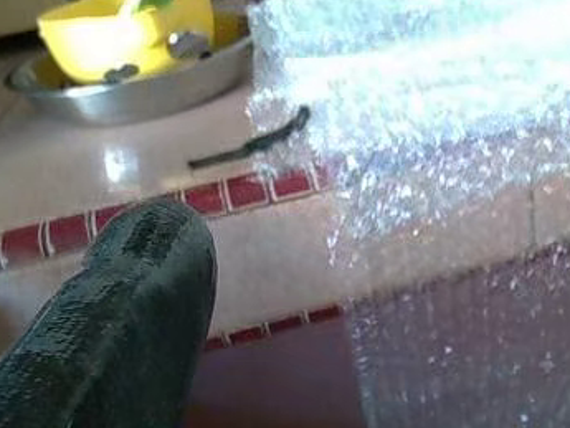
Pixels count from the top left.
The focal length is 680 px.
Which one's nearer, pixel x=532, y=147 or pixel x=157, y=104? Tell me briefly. That's pixel x=532, y=147.
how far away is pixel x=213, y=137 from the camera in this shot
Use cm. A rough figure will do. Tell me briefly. Around 37 cm.
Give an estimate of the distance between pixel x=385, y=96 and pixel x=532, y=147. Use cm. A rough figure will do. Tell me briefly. They're about 8 cm apart.
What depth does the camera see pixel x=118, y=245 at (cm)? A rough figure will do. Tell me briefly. 9 cm or so.
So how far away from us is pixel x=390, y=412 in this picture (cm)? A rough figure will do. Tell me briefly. About 39 cm.
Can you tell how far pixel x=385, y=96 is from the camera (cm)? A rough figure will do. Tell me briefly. It's 32 cm away.
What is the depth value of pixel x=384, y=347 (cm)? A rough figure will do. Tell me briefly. The camera is 35 cm from pixel x=384, y=347.
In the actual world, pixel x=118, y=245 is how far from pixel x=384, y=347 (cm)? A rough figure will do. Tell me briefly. Somewhere around 28 cm.
